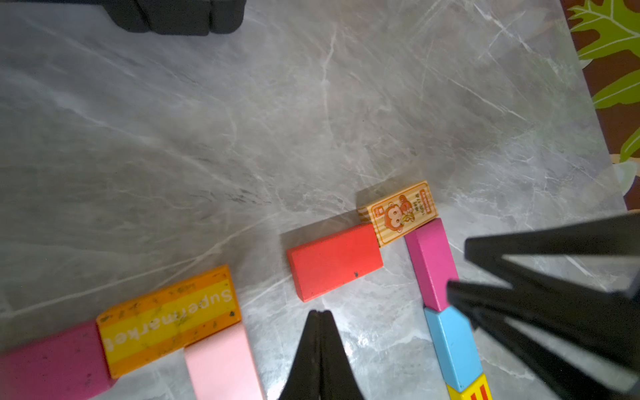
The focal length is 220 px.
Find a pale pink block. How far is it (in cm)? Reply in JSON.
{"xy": [221, 364], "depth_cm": 11.5}
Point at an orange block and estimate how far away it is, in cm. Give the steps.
Position in the image: (165, 320)
Opposite edges: (155, 291), (181, 347)
Size in pixels = sqrt((181 - 155)^2 + (347 - 291)^2) = 62 px
Real size ≈ 2.9 cm
Distance from the camera = focal length * real size / size in pixels = 220 * 2.9 / 62 = 10.3 cm
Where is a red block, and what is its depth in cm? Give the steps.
Position in the image: (327, 263)
Opposite edges: (293, 277), (378, 247)
Size in pixels = sqrt((378 - 293)^2 + (277 - 247)^2) = 90 px
Real size ≈ 6.1 cm
Distance from the camera = focal length * real size / size in pixels = 220 * 6.1 / 90 = 14.9 cm
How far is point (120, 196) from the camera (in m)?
0.121
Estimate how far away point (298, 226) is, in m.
0.153
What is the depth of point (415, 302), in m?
0.178
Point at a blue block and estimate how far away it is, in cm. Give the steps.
Position in the image: (452, 334)
Opposite edges: (436, 352), (474, 341)
Size in pixels = sqrt((474 - 436)^2 + (352 - 341)^2) = 40 px
Real size ≈ 3.1 cm
Distance from the camera = focal length * real size / size in pixels = 220 * 3.1 / 40 = 17.1 cm
